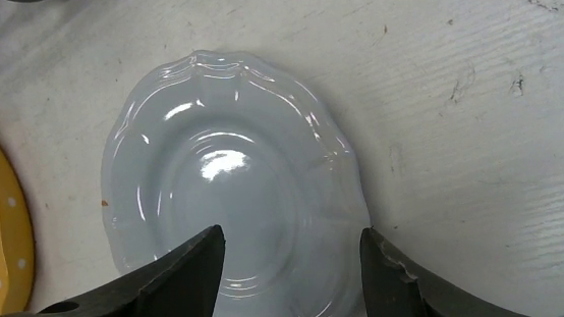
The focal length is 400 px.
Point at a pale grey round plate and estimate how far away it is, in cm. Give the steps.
Position in the image: (221, 140)
Edges: (131, 93), (346, 316)
Span in the image = √((346 - 131)² + (316 - 93)²) = 310 px
True span ≈ 14.6 cm
Depth = focal length · true span / span in the image = 400 · 14.6 / 310 = 18.8 cm
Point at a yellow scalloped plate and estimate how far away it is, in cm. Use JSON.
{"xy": [8, 247], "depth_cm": 26.1}
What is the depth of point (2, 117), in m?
0.278
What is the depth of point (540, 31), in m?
0.134
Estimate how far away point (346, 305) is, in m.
0.170
